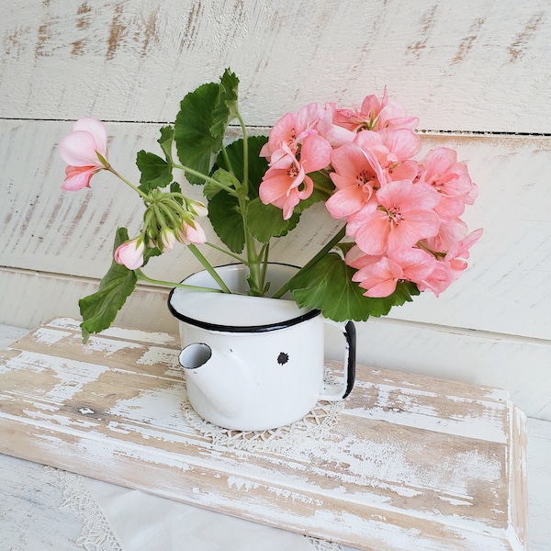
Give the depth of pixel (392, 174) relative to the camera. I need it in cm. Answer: 50.7 cm
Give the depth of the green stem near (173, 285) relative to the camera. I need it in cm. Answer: 57.1 cm
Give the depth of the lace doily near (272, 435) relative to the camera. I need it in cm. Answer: 56.7 cm
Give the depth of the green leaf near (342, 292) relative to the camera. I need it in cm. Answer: 53.9 cm
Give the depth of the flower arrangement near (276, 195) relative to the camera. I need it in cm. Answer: 52.0 cm
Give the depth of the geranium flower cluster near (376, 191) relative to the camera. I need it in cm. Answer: 49.4 cm
